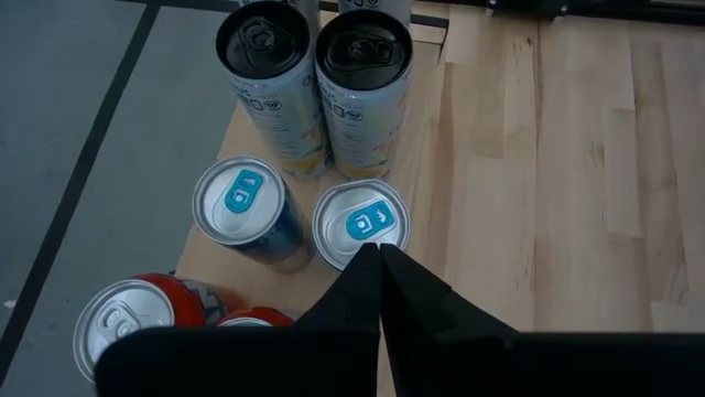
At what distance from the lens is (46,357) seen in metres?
1.238

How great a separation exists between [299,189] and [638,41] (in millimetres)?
589

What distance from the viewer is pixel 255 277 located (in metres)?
0.316

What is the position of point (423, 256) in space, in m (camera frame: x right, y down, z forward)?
(0.089, 0.070, 0.463)

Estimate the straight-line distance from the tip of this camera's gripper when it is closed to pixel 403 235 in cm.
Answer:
8.1

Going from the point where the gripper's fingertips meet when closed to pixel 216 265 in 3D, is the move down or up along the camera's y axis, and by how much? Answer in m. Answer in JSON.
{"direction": "down", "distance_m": 0.038}

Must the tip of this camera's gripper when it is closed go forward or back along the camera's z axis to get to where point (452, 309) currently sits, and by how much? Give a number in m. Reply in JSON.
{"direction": "back", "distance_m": 0.044}

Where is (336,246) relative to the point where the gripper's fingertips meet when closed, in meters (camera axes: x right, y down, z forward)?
(-0.020, 0.004, 0.077)

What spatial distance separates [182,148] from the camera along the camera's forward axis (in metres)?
1.456

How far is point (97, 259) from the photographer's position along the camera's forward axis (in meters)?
1.334

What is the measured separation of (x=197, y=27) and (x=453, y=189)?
1.644 m

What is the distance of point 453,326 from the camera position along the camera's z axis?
0.195 ft

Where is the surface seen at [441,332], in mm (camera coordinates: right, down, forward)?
(14, 21, 58)

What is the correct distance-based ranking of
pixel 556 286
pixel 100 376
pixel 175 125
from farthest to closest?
pixel 175 125 > pixel 556 286 > pixel 100 376

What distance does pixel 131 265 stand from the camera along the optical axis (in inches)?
52.08

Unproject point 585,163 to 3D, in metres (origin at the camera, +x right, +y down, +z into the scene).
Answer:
(0.321, -0.054, 0.493)

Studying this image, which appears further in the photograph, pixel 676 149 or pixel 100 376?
pixel 676 149

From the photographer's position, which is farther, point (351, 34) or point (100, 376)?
point (351, 34)

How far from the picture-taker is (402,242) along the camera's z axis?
0.615 ft

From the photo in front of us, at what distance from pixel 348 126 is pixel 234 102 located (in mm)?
1428

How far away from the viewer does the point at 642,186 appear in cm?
47.9

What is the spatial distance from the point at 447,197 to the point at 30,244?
1644 mm

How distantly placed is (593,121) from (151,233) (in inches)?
56.09

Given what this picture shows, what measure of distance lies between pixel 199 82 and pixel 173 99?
13.6 cm

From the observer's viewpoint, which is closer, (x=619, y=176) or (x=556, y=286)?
(x=556, y=286)

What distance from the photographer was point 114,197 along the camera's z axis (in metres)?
1.405

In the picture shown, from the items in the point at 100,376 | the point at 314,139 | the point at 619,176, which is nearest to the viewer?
the point at 100,376
